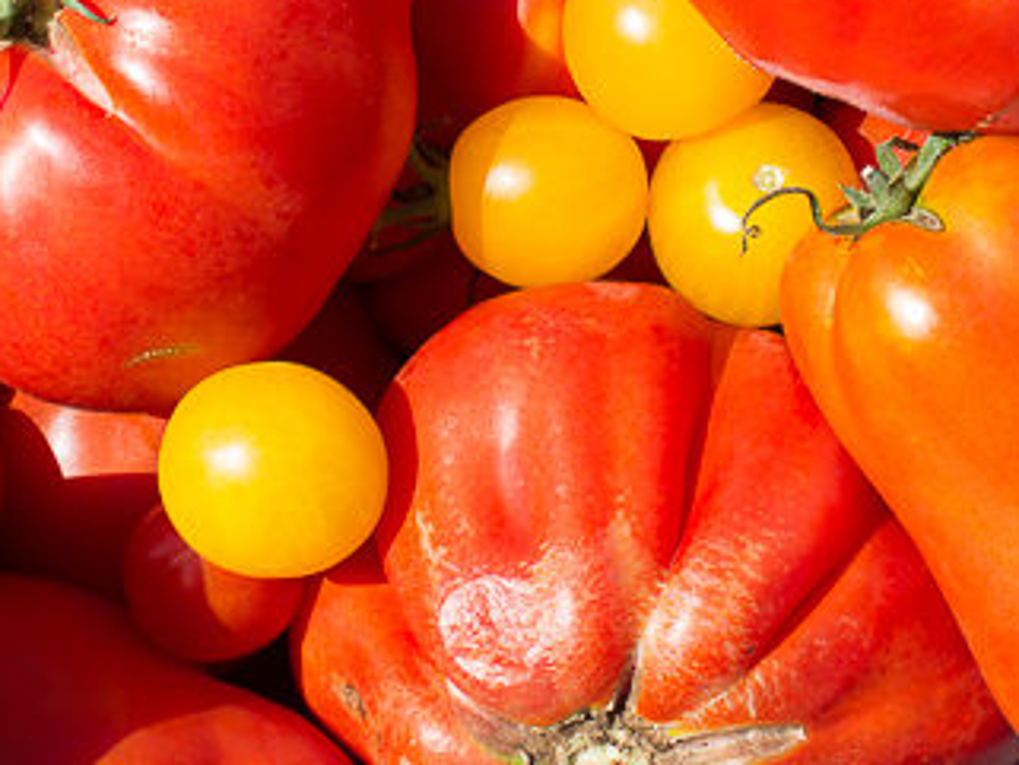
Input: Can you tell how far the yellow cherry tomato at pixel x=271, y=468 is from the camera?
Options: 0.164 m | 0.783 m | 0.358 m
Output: 0.358 m
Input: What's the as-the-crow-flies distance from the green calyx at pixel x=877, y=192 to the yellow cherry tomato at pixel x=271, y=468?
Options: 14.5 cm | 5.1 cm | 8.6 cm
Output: 8.6 cm
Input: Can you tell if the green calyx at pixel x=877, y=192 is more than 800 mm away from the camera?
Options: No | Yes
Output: No
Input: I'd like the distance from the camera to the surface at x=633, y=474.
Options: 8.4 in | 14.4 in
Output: 14.4 in
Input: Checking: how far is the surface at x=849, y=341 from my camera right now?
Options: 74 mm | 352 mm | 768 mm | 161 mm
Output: 352 mm
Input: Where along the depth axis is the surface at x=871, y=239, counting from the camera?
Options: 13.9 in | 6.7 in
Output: 13.9 in
